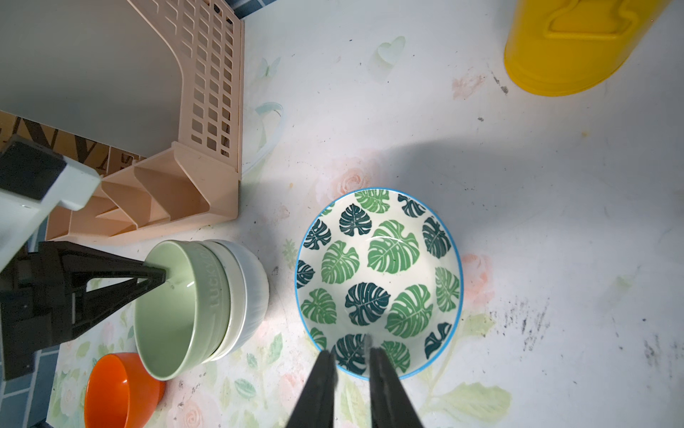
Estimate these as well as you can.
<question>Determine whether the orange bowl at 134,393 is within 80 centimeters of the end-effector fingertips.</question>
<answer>yes</answer>
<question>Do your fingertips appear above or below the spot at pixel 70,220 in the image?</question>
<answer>below</answer>
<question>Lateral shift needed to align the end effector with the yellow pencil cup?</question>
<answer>15.7 centimeters right</answer>
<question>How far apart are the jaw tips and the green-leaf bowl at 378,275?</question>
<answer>12.9 centimeters</answer>
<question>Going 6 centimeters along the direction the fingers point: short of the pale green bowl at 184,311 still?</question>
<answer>yes</answer>
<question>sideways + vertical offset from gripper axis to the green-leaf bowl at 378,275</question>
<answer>2.9 centimeters right, 5.2 centimeters down</answer>
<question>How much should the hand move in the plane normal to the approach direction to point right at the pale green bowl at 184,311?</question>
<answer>18.1 centimeters left, 11.5 centimeters down</answer>
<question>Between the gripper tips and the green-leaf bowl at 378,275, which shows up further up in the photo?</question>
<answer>the green-leaf bowl at 378,275</answer>
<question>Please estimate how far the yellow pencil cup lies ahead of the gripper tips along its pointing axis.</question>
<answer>14.1 centimeters</answer>
